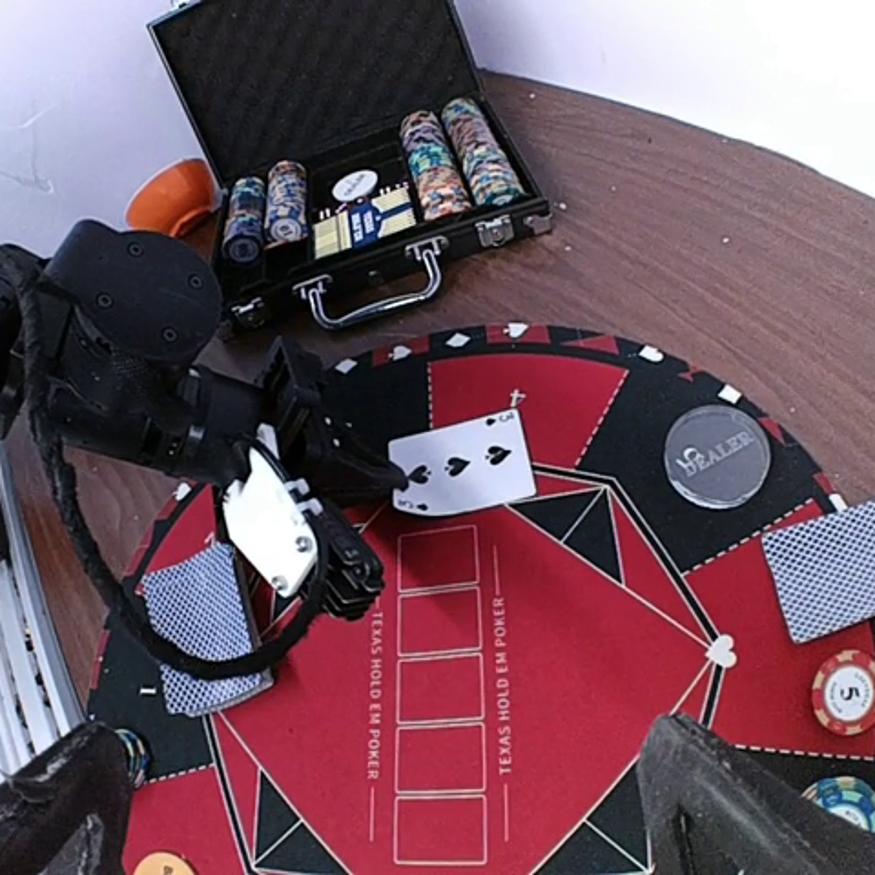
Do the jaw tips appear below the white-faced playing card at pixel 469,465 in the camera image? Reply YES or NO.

YES

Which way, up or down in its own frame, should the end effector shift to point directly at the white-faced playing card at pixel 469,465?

down

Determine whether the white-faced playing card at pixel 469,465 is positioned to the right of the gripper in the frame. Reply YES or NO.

YES

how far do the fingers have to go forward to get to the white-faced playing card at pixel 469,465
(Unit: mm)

263 mm

